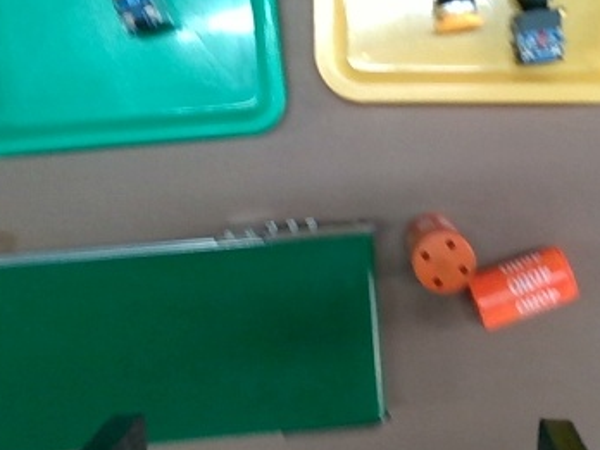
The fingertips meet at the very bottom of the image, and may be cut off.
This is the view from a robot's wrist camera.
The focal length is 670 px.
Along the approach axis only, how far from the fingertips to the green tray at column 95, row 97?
37.9 cm
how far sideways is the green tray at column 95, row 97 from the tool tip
left 22.1 cm
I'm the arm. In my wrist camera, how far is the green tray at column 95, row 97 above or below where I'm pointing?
up 9.2 cm
